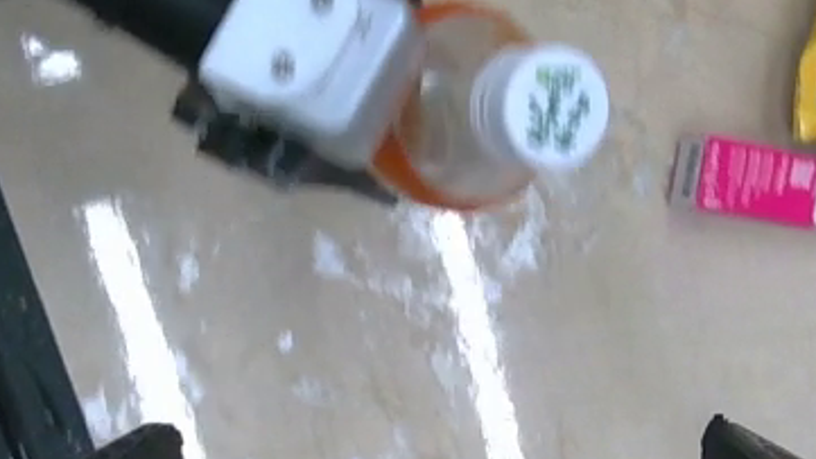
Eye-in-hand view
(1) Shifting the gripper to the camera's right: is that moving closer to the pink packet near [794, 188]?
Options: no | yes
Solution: yes
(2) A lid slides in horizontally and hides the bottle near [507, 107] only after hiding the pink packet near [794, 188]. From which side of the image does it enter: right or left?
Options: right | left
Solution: right
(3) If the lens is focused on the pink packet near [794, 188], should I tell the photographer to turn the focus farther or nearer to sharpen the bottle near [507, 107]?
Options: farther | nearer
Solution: nearer
